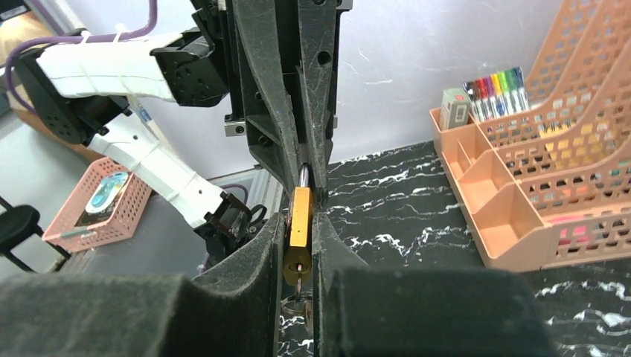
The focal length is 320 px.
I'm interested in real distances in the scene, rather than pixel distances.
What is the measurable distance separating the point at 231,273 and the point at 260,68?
0.123 metres

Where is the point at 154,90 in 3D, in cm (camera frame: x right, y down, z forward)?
(-16.8, -9.5, 33.3)

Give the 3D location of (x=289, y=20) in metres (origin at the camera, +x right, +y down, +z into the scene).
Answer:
(-0.015, -0.090, 0.179)

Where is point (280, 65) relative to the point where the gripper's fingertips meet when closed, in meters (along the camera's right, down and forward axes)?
(-0.012, -0.083, 0.031)

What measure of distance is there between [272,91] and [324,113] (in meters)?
0.029

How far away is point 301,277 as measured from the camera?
130mm

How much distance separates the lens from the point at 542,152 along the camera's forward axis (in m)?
0.500

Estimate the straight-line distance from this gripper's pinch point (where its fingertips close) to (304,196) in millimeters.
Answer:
12

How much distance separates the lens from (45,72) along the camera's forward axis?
14.58 inches

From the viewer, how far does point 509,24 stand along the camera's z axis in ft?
1.941

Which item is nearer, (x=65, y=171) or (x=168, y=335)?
(x=168, y=335)

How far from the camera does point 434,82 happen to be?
67.2 centimetres

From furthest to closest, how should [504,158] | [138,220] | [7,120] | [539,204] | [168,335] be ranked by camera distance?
[7,120] → [138,220] → [504,158] → [539,204] → [168,335]

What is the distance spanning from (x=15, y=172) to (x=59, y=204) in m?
0.303

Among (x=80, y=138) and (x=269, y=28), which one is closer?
(x=269, y=28)

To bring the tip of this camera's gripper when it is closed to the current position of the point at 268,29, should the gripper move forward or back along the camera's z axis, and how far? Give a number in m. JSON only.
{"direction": "forward", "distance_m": 0.021}

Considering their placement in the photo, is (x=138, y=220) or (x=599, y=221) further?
(x=138, y=220)

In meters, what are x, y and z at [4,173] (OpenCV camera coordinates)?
(-1.839, -0.048, 1.883)

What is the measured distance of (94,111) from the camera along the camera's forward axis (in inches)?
16.36

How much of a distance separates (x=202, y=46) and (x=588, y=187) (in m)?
0.523

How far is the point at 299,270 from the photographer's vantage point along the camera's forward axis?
5.02 inches

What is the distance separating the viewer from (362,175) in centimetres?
69.6

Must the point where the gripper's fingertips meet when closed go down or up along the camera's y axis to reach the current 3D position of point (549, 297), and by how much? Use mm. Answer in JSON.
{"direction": "down", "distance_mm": 128}

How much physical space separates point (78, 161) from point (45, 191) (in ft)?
1.117

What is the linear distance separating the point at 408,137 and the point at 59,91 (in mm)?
632

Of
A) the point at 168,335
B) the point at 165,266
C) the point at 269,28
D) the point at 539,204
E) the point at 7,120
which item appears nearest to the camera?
the point at 168,335

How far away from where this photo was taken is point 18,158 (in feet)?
6.489
